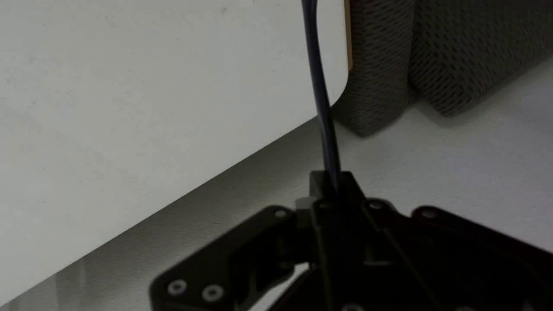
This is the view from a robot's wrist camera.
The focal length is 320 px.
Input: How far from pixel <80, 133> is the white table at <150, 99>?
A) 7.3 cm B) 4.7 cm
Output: A
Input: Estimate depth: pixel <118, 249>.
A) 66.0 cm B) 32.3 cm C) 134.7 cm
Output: A
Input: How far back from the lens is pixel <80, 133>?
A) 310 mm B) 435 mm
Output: A
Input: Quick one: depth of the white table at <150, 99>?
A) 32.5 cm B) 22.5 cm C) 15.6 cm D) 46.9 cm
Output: A
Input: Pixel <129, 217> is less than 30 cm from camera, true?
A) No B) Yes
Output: A
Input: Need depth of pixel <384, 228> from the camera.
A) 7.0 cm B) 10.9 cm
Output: B
